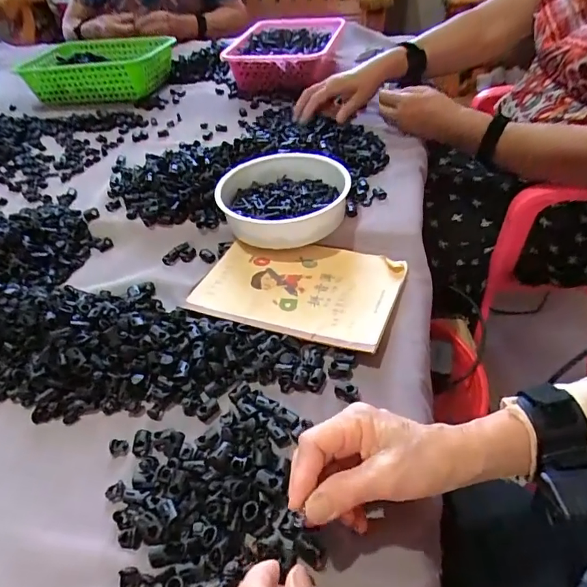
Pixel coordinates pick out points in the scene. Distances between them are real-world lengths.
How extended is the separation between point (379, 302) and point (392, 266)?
0.193 feet

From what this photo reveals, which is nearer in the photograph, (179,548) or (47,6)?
(179,548)

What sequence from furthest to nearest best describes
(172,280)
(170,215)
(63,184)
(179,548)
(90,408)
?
1. (63,184)
2. (170,215)
3. (172,280)
4. (90,408)
5. (179,548)

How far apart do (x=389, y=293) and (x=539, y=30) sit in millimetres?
594

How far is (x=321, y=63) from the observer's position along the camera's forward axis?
0.900 meters

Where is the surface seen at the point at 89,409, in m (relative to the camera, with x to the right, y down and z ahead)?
(-0.181, 0.102, 0.409)

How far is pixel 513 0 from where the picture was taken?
32.41 inches

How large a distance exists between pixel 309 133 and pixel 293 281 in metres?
0.301

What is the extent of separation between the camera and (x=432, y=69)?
2.766 feet

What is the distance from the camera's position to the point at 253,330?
1.478 ft

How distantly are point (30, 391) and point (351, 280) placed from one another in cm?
32.7

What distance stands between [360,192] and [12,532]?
500mm

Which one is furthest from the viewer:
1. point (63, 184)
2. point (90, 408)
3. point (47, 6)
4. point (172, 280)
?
point (47, 6)

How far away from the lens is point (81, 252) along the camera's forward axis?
23.04 inches

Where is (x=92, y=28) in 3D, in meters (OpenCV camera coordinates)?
(-0.531, -0.700, 1.213)

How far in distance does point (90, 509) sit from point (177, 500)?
0.227 feet

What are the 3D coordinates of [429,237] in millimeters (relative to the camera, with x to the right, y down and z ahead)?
(236, -98, 789)

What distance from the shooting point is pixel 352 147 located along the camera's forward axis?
26.81 inches

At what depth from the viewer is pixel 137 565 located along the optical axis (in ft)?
1.014

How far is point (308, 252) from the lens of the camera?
0.538 meters

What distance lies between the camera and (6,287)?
496 mm

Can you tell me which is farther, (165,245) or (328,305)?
(165,245)
